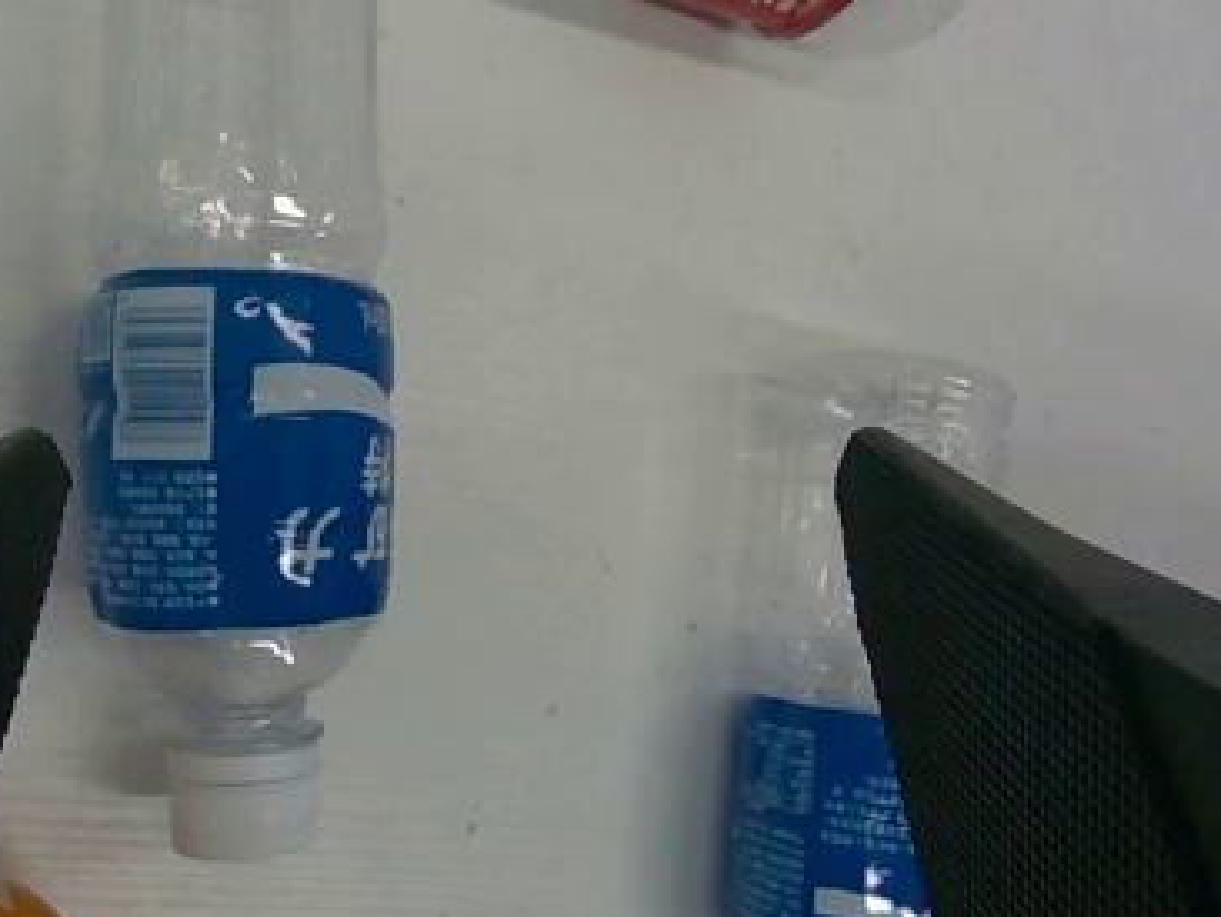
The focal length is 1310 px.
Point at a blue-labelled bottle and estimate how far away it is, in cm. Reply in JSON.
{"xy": [235, 328], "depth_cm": 24.9}
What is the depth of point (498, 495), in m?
0.34
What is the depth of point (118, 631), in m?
0.25
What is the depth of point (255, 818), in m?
0.25
